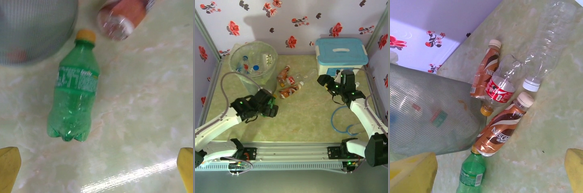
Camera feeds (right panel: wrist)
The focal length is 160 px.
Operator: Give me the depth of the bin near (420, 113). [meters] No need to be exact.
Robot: That's 0.35 m.
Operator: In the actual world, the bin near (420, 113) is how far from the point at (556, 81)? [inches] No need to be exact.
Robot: Best guess: 11 in.
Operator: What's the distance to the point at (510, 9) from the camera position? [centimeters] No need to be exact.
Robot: Close to 42 cm.
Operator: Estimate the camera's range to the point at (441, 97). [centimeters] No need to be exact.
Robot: 39 cm, roughly.
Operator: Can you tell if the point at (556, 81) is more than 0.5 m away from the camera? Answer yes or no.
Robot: no
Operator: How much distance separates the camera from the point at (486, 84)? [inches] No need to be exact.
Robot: Approximately 15 in.
